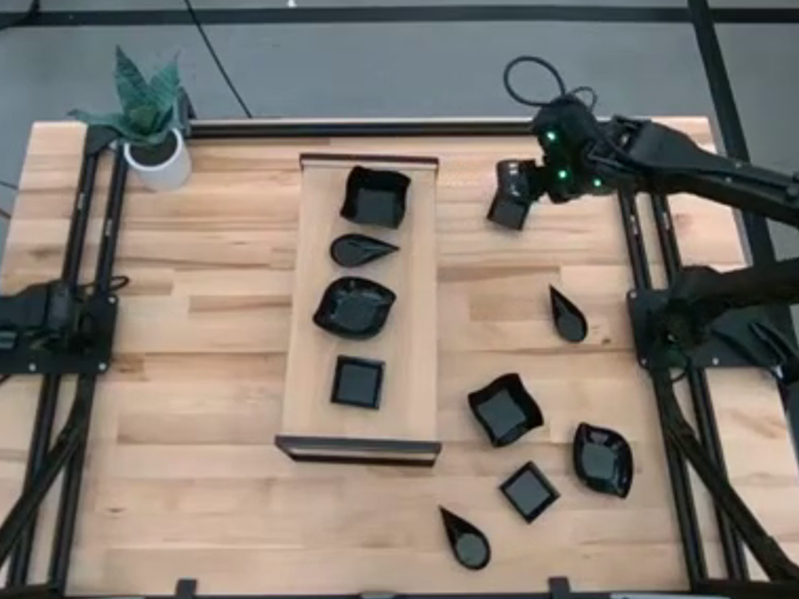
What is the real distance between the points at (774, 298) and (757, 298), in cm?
2.2
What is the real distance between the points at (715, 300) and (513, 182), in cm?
30.5
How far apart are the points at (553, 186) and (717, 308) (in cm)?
26.7
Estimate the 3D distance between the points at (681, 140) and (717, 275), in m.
0.238
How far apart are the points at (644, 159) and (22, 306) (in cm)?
81.0
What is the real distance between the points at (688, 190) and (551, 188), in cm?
19.5
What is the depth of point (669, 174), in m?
0.739
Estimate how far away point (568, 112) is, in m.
0.794
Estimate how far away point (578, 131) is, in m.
0.803
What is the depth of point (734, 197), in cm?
71.5
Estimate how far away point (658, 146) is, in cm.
75.4
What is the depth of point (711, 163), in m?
0.731
